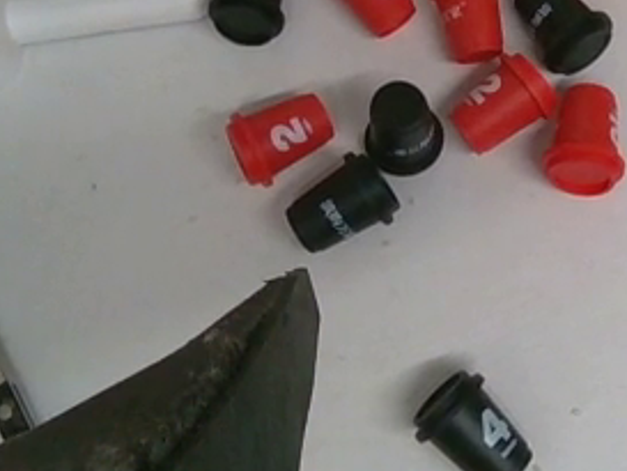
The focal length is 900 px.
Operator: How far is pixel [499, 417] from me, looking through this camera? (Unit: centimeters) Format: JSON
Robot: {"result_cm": 36.2}
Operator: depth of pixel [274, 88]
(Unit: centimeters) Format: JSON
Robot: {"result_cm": 43.8}
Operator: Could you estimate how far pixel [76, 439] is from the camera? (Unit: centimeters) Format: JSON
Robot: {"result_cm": 8.8}
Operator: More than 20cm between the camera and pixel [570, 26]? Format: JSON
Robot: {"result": true}
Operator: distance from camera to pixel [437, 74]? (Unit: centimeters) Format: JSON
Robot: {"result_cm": 42.5}
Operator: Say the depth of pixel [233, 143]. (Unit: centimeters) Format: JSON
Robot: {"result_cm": 41.4}
